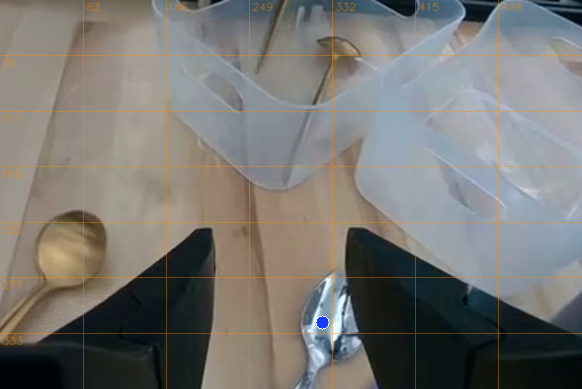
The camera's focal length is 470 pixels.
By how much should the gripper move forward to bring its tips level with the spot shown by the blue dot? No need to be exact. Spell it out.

Ten centimetres.

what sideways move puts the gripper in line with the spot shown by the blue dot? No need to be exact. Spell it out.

Right: three centimetres.

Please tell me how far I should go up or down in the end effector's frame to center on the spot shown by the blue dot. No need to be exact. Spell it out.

Down: eleven centimetres.

